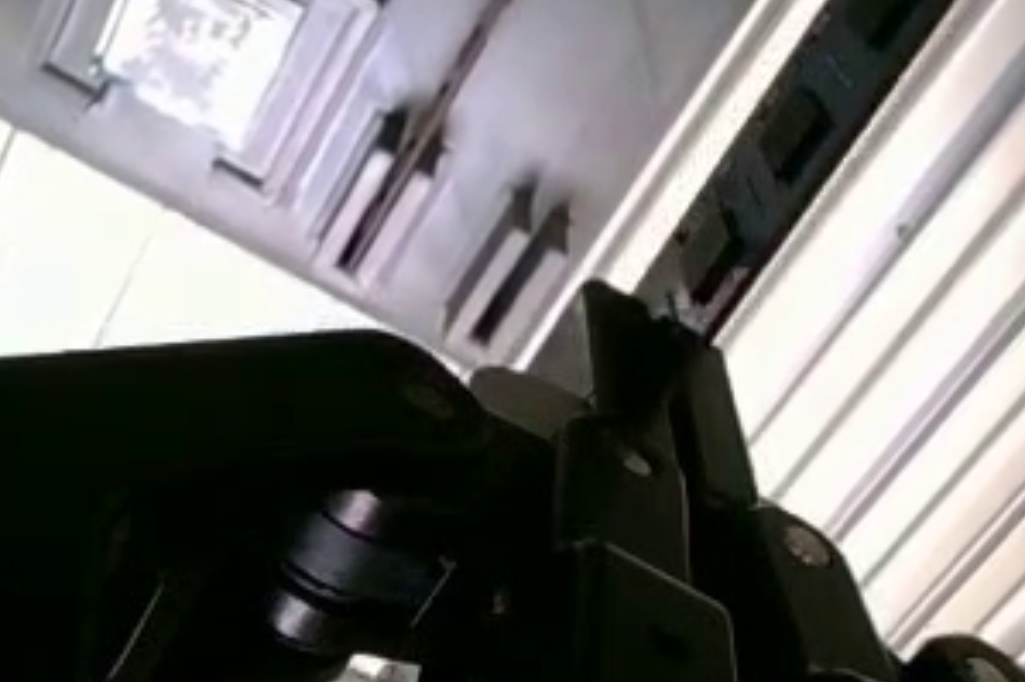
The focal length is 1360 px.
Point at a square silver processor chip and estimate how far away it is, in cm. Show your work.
Position in the image: (200, 35)
Endpoints: (123, 4), (273, 80)
Apparent span = sqrt((273 - 123)^2 + (80 - 4)^2) = 168 px
Real span: about 3.6 cm
Depth = focal length * real span / apparent span = 1360 * 3.6 / 168 = 29.1 cm
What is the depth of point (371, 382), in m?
0.11
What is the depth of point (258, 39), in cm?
30.0
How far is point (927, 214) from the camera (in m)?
0.34
